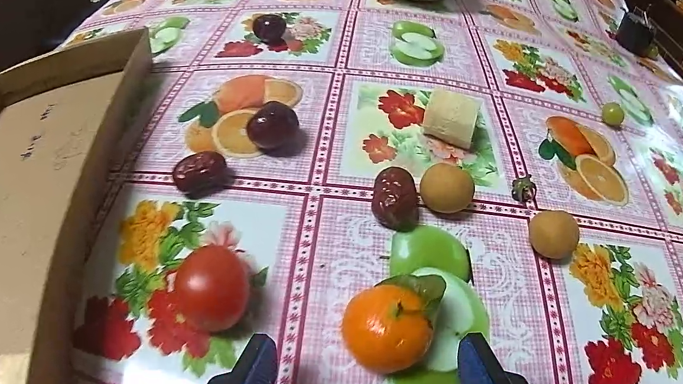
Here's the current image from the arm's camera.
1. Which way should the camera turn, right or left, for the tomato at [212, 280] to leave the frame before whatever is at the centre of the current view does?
right
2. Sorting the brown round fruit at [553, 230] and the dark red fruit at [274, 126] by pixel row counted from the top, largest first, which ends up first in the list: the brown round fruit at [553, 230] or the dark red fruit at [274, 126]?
the brown round fruit
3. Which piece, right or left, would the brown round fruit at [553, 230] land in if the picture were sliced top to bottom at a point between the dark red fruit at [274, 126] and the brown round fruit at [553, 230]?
right
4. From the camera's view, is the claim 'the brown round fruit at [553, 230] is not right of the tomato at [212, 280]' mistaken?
yes
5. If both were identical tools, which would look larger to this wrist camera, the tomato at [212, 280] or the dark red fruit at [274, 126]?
the tomato
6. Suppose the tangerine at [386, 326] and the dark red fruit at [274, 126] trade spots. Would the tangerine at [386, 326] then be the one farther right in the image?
no
